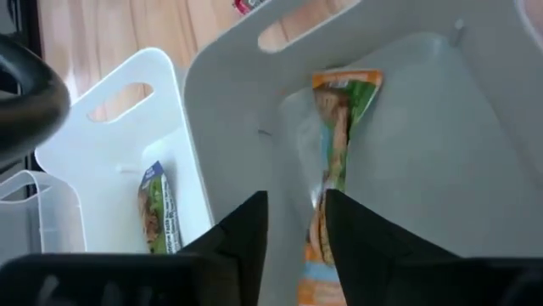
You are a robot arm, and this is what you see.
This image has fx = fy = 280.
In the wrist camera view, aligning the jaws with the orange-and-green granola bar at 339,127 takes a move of 3.0 cm right and 1.4 cm up.
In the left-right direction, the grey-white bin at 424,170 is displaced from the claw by 7.4 cm right.
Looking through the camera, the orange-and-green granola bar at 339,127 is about 16.6 cm away.
